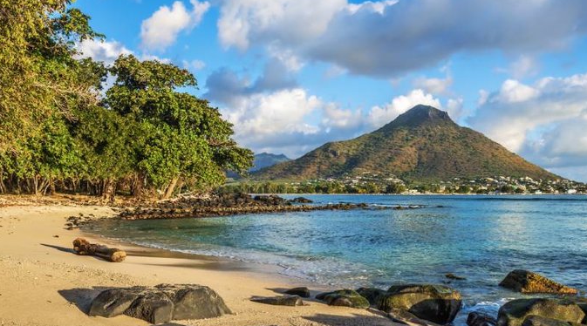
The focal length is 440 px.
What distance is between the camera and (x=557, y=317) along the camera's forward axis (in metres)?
9.06

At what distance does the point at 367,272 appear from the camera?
16415 millimetres

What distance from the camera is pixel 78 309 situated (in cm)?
755

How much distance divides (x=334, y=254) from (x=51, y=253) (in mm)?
11912

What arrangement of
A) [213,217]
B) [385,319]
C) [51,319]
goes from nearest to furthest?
[51,319], [385,319], [213,217]

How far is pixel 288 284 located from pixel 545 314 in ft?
22.2

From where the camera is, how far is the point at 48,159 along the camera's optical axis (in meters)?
35.8

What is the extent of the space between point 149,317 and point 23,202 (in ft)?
109

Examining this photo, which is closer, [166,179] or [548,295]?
[548,295]

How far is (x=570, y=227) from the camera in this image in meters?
38.3

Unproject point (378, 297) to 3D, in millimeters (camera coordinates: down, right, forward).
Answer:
(3355, 2104, 10854)

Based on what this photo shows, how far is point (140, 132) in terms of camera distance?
4418cm

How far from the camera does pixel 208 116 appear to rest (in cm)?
5027

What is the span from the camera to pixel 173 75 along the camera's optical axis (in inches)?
2063

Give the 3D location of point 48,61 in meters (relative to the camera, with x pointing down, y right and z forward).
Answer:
(-6.87, -16.61, 30.19)

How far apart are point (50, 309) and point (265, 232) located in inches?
927

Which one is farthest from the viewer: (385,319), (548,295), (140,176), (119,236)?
(140,176)

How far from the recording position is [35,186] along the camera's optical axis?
40.2m

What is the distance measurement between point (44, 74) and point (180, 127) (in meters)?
27.4

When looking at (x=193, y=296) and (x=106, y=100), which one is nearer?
(x=193, y=296)

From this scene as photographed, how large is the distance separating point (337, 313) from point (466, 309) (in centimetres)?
410

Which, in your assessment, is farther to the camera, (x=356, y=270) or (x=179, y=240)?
(x=179, y=240)

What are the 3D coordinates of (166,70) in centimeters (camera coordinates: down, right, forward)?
(-1081, -1486, 5185)
